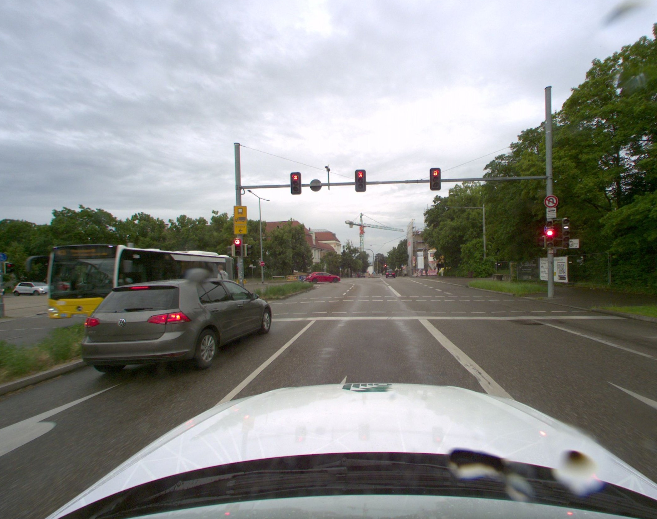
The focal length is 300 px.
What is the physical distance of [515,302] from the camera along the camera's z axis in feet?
40.4

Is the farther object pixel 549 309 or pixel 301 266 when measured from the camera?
pixel 301 266

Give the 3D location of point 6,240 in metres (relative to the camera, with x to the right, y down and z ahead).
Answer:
(-51.47, -2.88, 55.54)

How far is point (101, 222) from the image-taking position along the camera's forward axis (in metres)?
55.7

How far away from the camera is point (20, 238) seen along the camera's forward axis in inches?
2208

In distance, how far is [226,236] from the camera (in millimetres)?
59401

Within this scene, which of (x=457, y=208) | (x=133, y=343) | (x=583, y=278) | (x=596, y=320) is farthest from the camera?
(x=457, y=208)

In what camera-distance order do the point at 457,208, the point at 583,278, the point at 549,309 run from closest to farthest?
the point at 549,309 → the point at 583,278 → the point at 457,208

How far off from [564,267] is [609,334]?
16.1 meters

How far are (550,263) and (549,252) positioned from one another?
872 mm

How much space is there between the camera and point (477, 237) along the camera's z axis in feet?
136

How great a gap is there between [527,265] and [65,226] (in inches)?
2535

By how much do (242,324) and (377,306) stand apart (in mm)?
6680

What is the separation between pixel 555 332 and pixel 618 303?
683cm

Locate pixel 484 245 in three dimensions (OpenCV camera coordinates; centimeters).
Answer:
(2110, -180, 3843)

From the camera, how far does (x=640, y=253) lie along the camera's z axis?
495 inches

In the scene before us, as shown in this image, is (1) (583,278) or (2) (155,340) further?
(1) (583,278)

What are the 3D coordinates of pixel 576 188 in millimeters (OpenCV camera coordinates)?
(12137, -3446, 13516)

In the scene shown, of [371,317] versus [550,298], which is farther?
[550,298]

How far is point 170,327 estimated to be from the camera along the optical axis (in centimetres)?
454

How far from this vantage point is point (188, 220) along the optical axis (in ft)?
201

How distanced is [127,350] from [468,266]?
134 ft

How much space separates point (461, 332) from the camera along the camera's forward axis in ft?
22.1
